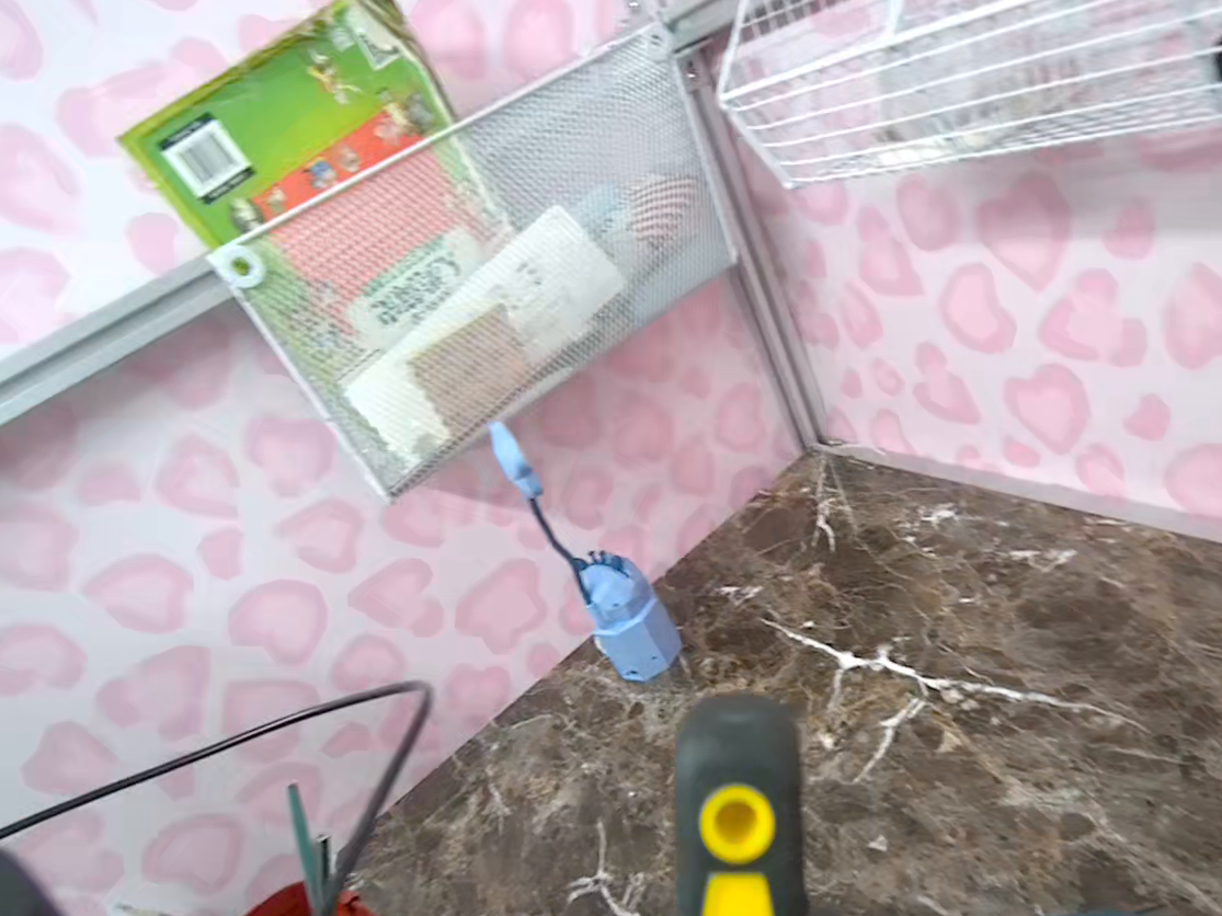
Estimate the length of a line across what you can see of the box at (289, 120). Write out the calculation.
Physical span ~ 18.4 cm
Opposite edges: (162, 192), (419, 47)
Span in pixels = sqrt((419 - 162)**2 + (192 - 47)**2) = 295 px
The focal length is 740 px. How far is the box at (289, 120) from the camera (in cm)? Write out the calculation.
Depth = focal length * physical span / span in pixels = 740 * 18.4 / 295 = 46.2 cm
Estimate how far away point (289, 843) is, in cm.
65.7
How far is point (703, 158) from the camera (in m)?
0.59
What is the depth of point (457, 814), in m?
0.59
